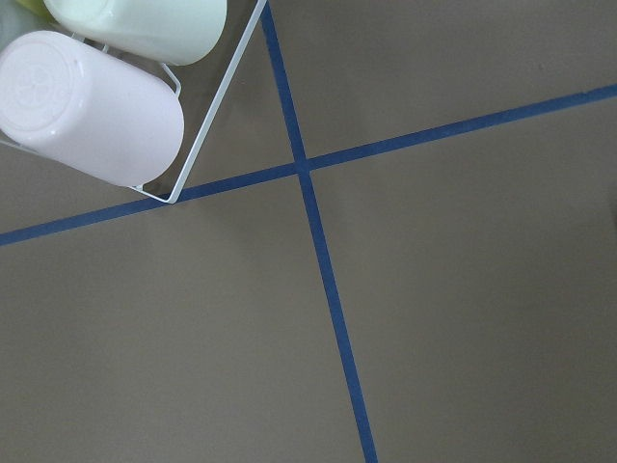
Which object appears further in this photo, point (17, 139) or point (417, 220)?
point (417, 220)

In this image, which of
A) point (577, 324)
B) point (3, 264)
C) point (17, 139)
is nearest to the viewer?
point (17, 139)

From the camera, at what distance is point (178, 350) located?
0.372 m

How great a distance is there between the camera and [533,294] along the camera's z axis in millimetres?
357

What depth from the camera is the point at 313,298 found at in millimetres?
366

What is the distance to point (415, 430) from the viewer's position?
36.1 cm

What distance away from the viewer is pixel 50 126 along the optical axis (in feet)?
0.701

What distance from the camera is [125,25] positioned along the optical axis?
23.3 cm

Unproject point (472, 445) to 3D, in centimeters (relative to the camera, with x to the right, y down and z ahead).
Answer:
(13.1, 16.9, 35.8)

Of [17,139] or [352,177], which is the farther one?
[352,177]

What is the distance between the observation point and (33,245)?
14.95 inches

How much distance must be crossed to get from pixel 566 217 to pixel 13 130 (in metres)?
0.376

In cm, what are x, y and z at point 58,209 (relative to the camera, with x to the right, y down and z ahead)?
(-21.2, -2.1, 37.9)

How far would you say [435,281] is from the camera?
361 mm

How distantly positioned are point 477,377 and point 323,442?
13.5 centimetres

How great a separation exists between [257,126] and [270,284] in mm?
130

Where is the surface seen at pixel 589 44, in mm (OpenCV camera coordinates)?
(225, -152, 357)

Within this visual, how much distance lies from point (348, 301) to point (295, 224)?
7.6 centimetres

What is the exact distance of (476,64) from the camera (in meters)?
0.362

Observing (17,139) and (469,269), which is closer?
(17,139)

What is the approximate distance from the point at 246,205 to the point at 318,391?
163 millimetres

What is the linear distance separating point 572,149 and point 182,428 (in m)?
0.389

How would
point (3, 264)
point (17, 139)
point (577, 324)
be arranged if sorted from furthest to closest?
point (3, 264) > point (577, 324) > point (17, 139)
